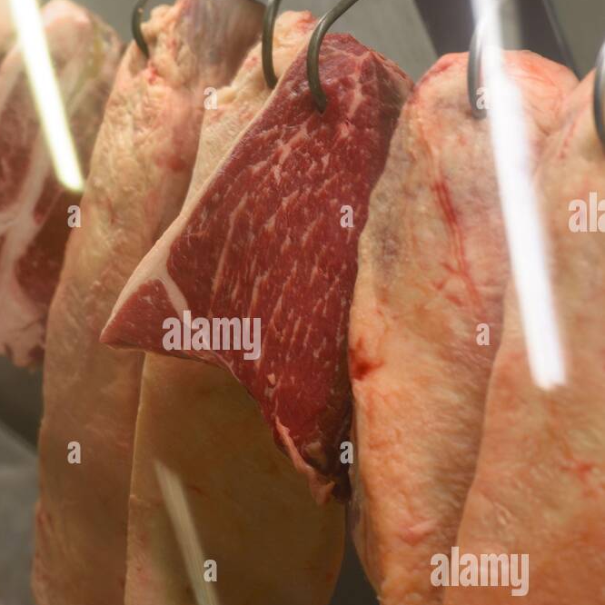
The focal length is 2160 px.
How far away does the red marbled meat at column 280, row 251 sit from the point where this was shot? 106.3 centimetres
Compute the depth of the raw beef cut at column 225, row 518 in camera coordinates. 117.4 centimetres
